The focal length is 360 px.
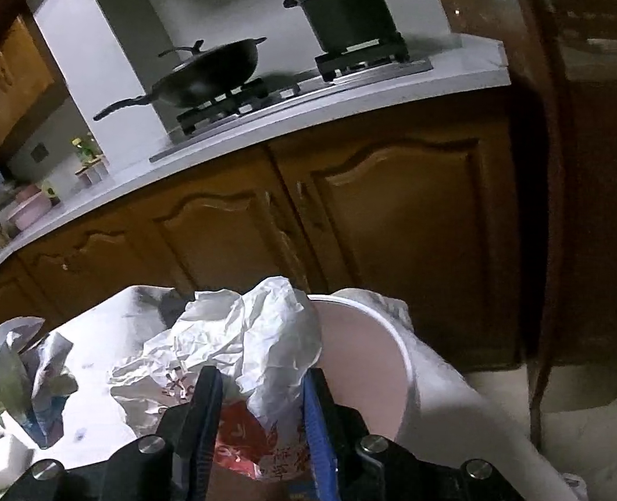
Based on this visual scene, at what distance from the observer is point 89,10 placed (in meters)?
0.808

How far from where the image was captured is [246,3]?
963 mm

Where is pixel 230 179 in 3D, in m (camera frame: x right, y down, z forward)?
(-0.160, -0.151, 0.730)

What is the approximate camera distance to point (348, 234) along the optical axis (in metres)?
0.738

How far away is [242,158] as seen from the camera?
69.4 centimetres

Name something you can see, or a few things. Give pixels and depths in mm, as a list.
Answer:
- round white plastic bin [391,345]: 233 mm

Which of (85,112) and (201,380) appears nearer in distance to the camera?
(201,380)

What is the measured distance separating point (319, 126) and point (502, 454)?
0.577 m

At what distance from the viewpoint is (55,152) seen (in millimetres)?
1512

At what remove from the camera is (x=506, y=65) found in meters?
0.431

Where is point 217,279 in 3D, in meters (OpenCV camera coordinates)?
(-0.238, 0.074, 0.915)

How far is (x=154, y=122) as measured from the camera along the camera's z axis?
1028 mm

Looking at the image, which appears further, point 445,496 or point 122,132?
point 122,132

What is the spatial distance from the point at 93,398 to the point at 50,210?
1.762 m

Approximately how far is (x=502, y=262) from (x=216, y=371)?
0.703 metres

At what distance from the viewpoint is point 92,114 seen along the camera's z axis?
1.062m

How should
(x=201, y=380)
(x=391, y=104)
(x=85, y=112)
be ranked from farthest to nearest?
(x=85, y=112)
(x=391, y=104)
(x=201, y=380)

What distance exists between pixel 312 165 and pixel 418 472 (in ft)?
2.096
